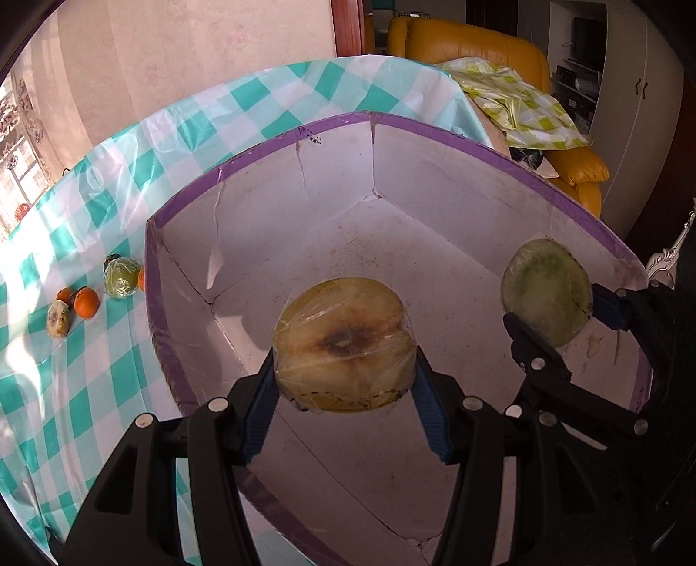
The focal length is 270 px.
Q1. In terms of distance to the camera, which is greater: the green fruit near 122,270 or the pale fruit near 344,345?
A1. the green fruit

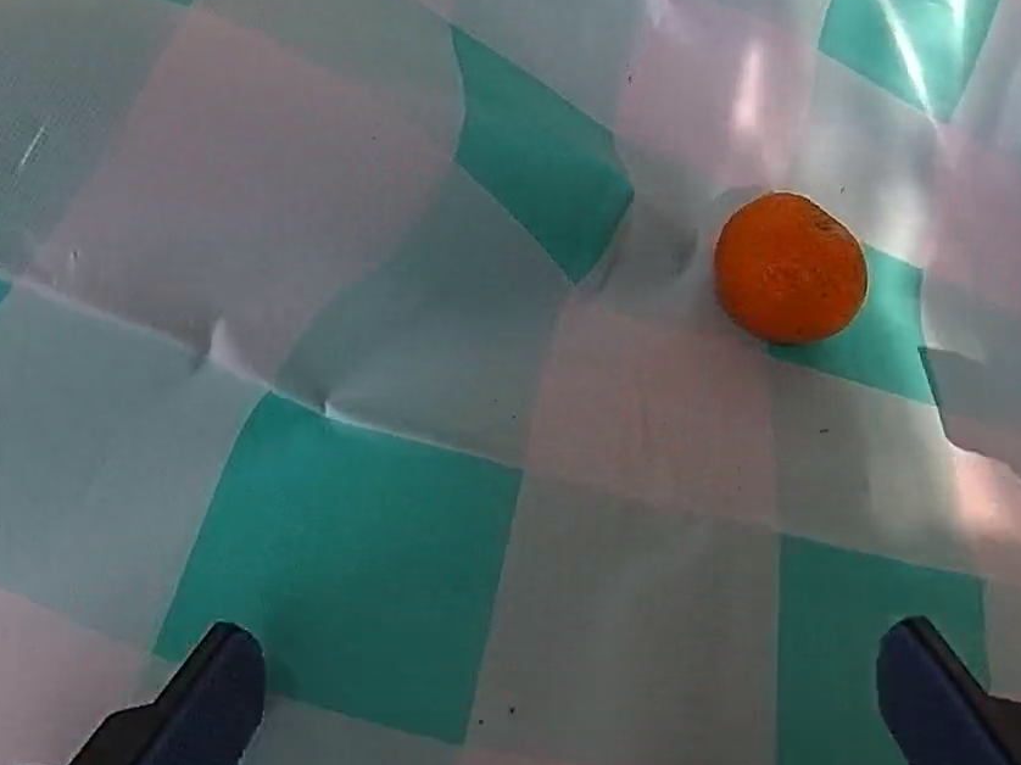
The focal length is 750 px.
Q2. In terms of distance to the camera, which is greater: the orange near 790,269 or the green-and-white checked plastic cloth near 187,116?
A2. the orange

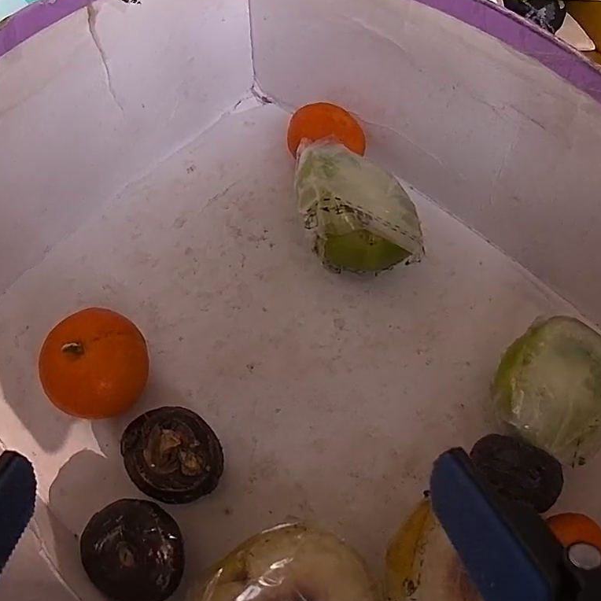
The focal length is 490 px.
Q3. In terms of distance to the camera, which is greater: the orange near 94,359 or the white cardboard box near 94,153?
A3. the white cardboard box

